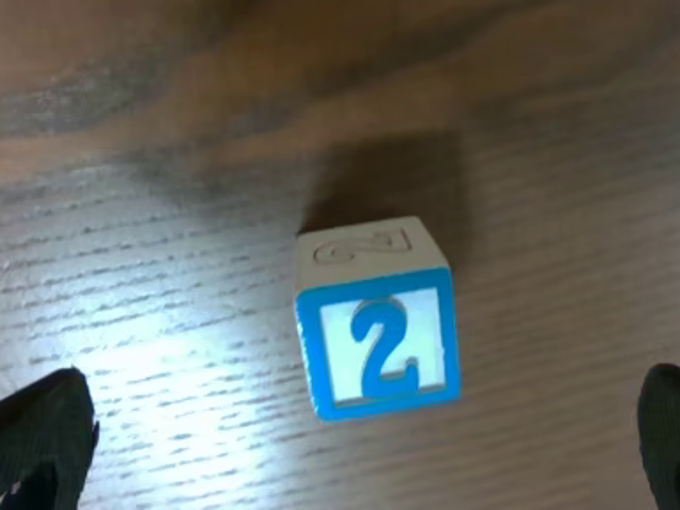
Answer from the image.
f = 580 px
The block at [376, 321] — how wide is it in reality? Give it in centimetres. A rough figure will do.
Approx. 3 centimetres.

